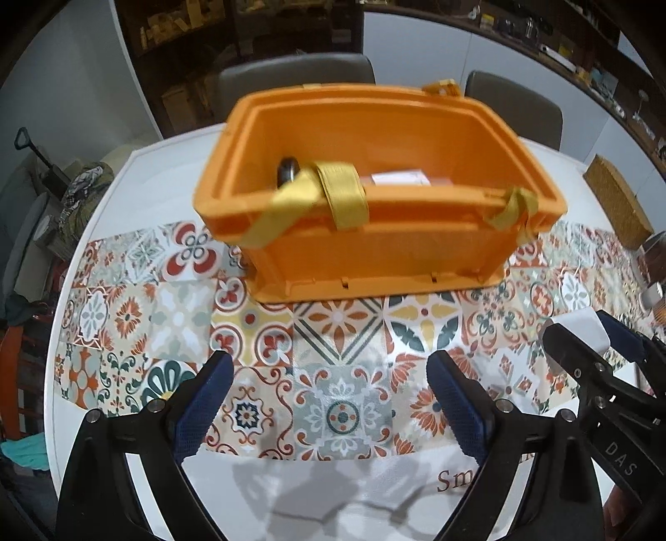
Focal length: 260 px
[request] Please compare the point at (x=465, y=474) and the point at (x=128, y=375) and say which is nearer to the camera.
(1) the point at (x=465, y=474)
(2) the point at (x=128, y=375)
[reply] (1)
[request] Identify the one closer to the camera: the point at (x=268, y=230) or the point at (x=423, y=162).
(1) the point at (x=268, y=230)
(2) the point at (x=423, y=162)
[reply] (1)
[request] Looking at this photo, is the point at (x=407, y=126) or the point at (x=349, y=214) farther from where the picture was taken?
(1) the point at (x=407, y=126)
(2) the point at (x=349, y=214)
[reply] (1)
[request] Could you estimate how far the point at (x=258, y=117) is from the camera?
(1) 22.8 centimetres
(2) 36.7 centimetres
[reply] (1)
[request] Calculate the distance from the point at (x=423, y=162) to the point at (x=128, y=375).
(1) 73.9 centimetres
(2) 47.1 centimetres
[reply] (2)
